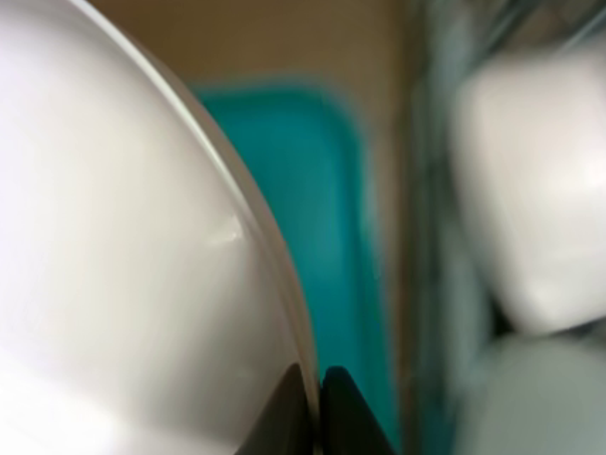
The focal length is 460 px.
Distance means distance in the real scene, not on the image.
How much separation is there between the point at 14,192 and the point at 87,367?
0.149 feet

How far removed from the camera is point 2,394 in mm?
122

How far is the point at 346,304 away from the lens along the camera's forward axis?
0.260 metres

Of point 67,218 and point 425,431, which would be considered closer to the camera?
point 67,218

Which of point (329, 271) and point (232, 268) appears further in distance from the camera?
point (329, 271)

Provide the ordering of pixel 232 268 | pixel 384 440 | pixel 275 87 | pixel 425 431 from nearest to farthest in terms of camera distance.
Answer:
pixel 384 440 < pixel 232 268 < pixel 425 431 < pixel 275 87

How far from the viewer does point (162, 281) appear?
4.31 inches

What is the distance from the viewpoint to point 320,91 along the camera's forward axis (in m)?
0.273

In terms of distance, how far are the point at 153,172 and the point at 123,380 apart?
2.00 inches

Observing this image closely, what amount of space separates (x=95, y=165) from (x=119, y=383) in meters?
0.053

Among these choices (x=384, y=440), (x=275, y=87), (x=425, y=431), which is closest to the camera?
(x=384, y=440)

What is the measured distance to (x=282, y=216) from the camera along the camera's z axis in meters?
0.268

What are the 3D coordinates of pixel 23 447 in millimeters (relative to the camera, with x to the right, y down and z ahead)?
(-73, 57, 122)

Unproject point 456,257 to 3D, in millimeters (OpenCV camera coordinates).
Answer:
(71, 14, 211)

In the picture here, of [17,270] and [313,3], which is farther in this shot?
[313,3]

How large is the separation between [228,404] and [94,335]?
0.037m

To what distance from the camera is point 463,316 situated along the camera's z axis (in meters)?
0.210

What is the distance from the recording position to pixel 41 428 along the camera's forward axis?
0.395ft

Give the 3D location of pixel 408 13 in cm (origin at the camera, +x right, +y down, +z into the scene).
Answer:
(6.4, -13.0, 27.5)

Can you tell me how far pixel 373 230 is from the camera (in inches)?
10.09

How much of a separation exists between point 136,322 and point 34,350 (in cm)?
2.9

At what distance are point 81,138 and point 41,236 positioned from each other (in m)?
0.025

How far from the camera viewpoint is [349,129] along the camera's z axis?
26.2cm
